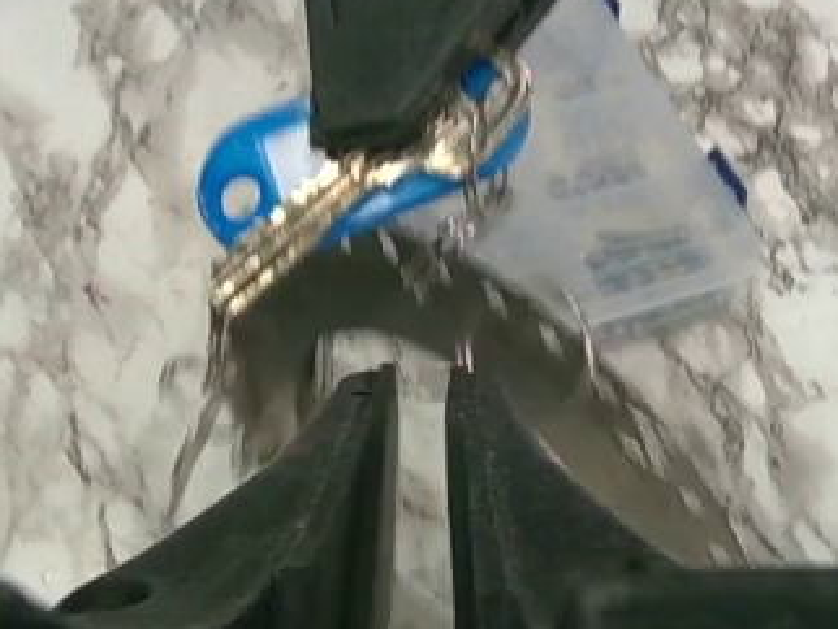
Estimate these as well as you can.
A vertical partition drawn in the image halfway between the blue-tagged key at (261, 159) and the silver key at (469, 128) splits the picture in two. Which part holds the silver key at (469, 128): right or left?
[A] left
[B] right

[B] right

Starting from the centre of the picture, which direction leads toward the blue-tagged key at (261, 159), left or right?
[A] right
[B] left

[B] left

